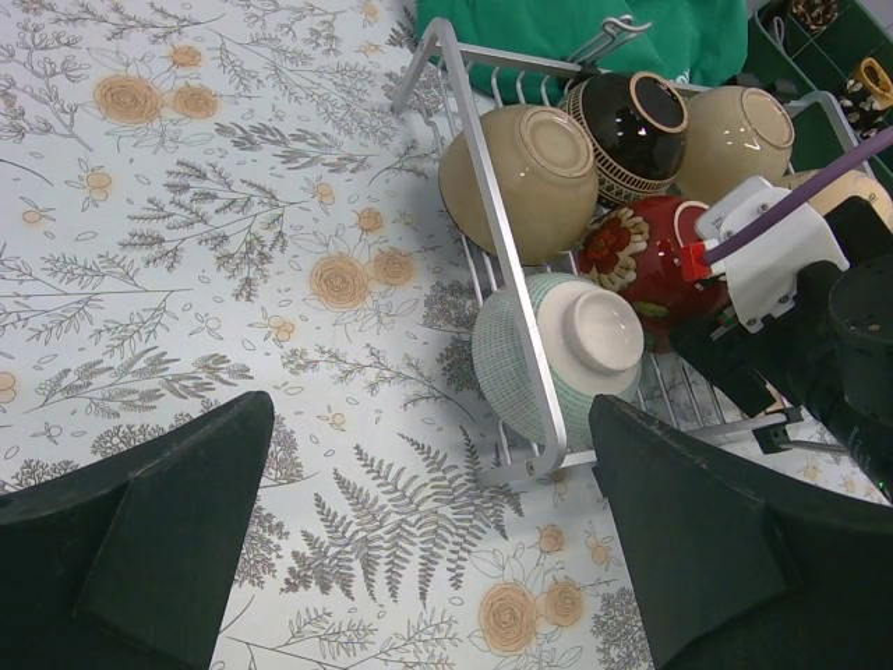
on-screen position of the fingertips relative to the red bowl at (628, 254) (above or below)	below
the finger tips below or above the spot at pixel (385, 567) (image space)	above
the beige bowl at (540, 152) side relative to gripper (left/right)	right
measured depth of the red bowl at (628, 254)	13.9 in
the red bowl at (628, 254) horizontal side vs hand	right
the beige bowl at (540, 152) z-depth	12.9 in
